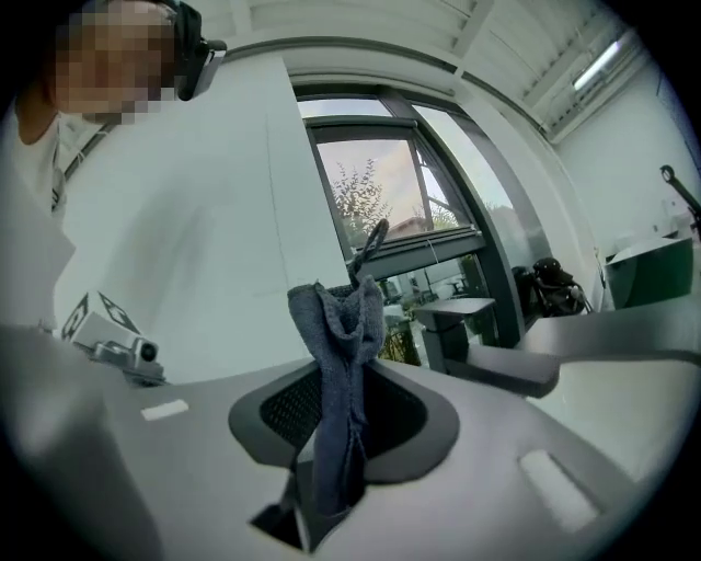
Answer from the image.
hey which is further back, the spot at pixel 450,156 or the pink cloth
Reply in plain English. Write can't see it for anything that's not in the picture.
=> can't see it
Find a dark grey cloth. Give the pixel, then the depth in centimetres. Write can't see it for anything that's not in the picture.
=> 343,329, 8.8 cm
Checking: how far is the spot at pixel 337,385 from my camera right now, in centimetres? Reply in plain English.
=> Close to 8.5 cm.
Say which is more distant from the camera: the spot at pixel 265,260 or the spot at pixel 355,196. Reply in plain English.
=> the spot at pixel 355,196
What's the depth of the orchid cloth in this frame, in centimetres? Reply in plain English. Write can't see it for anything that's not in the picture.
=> can't see it
